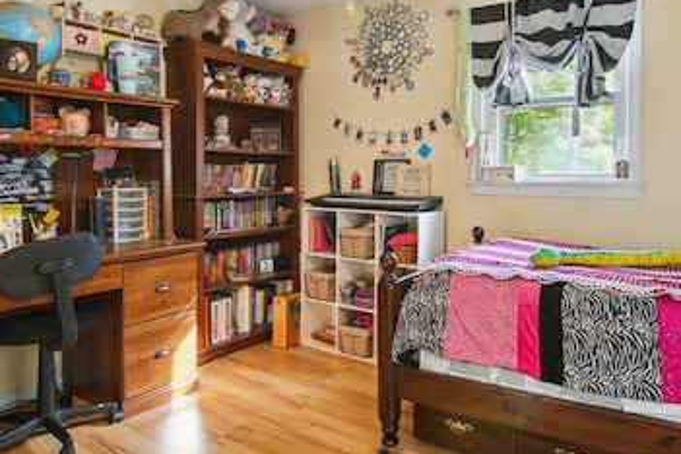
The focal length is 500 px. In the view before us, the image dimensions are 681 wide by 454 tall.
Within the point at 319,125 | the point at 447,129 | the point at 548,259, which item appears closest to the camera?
the point at 548,259

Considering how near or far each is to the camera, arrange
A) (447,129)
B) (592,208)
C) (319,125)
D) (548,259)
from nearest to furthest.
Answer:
(548,259), (592,208), (447,129), (319,125)

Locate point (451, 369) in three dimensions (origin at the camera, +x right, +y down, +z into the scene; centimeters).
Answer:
(46, 57, 205)

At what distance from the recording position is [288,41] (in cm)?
394

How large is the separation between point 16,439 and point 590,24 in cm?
340

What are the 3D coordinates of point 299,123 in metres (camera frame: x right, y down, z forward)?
(-0.30, -0.84, 3.97)

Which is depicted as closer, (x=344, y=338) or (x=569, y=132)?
(x=569, y=132)

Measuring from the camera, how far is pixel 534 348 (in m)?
1.81

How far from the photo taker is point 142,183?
312cm

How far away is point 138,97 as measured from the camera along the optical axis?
9.42 ft

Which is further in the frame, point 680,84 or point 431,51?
point 431,51

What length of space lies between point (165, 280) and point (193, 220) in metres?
0.66

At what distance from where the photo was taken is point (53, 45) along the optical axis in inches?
107

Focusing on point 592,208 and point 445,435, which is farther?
point 592,208

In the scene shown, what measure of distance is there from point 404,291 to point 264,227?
5.71 feet

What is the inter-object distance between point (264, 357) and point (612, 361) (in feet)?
7.64

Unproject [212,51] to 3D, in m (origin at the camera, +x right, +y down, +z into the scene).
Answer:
(-0.80, -1.14, 3.25)

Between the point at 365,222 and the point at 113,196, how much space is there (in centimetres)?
152

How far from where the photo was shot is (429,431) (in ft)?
7.28

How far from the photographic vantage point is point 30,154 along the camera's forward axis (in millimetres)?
2759

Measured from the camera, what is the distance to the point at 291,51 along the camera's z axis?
396 cm

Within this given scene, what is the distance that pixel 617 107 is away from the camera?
2.59 metres

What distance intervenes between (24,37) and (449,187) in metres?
2.45
